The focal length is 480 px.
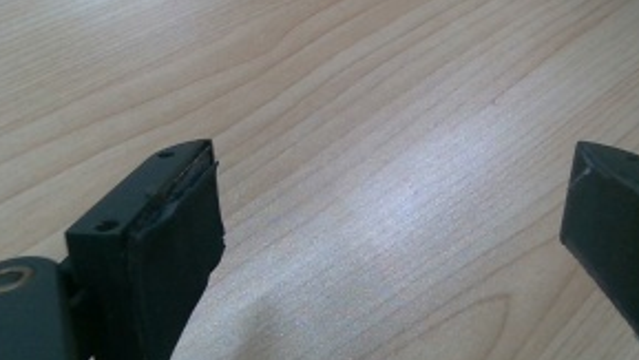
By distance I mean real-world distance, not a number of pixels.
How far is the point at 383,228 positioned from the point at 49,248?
0.320 ft

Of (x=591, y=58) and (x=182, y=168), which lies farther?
(x=591, y=58)

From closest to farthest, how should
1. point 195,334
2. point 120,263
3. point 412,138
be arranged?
1. point 120,263
2. point 195,334
3. point 412,138

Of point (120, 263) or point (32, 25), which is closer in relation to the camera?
point (120, 263)

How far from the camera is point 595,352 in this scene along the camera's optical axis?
5.00 inches

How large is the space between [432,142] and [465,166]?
0.014 m

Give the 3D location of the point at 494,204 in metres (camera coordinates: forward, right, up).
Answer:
(0.150, 0.056, -0.008)

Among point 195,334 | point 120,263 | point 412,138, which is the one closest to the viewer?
point 120,263

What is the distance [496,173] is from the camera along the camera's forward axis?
0.156 meters

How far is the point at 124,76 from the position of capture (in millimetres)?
178

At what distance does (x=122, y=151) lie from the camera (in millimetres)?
162

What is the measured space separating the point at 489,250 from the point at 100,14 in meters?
0.170

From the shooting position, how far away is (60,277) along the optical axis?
74 millimetres

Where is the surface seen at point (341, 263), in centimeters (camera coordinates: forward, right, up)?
(14.1, 0.7, -2.5)

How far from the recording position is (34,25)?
0.627 feet

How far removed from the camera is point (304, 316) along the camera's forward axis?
0.134 m

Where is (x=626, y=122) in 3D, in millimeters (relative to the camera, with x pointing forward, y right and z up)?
(166, 113, 21)

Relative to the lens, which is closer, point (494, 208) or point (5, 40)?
point (494, 208)

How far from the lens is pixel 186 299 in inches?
3.61

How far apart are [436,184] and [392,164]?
0.016m

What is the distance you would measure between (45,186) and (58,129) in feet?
0.072

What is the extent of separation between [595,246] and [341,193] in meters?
0.079

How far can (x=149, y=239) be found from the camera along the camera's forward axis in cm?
7.6
